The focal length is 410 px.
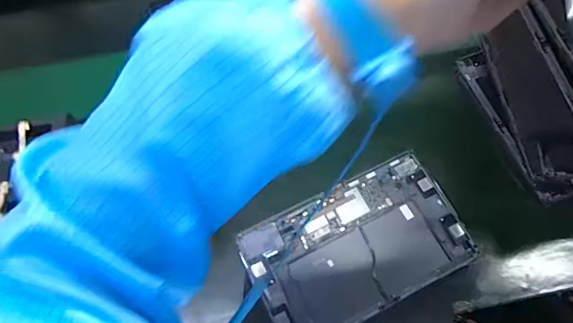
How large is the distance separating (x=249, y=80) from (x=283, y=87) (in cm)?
1.5

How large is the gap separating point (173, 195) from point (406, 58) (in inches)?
5.16

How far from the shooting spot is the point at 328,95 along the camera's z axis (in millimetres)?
183

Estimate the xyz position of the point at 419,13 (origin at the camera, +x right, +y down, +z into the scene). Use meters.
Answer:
(0.055, -0.060, 0.164)

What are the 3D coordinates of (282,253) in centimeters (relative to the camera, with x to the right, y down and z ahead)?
(-0.2, 11.4, 50.2)

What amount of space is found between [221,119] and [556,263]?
0.46m

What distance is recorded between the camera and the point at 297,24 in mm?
179

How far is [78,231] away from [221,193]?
0.263 feet

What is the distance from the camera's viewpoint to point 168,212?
8.70 inches

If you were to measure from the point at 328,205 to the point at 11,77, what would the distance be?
0.91 metres

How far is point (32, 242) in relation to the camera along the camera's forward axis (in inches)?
8.79

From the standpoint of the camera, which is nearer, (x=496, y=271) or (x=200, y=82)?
(x=200, y=82)

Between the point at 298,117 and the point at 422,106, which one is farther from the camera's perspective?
the point at 422,106

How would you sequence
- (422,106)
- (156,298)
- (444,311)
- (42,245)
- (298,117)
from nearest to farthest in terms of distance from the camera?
(298,117) → (42,245) → (156,298) → (444,311) → (422,106)

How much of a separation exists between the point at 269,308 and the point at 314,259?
7.7 cm

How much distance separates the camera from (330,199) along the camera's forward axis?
522 mm

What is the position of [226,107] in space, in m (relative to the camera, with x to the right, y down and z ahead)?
(-0.024, -0.023, 0.185)

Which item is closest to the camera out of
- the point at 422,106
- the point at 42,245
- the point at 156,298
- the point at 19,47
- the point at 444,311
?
the point at 42,245

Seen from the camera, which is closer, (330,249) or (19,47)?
(330,249)

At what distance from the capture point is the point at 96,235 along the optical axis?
0.23 metres

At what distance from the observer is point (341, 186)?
1.716 ft

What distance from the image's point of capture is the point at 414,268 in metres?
0.46

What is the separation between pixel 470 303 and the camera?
0.45 meters
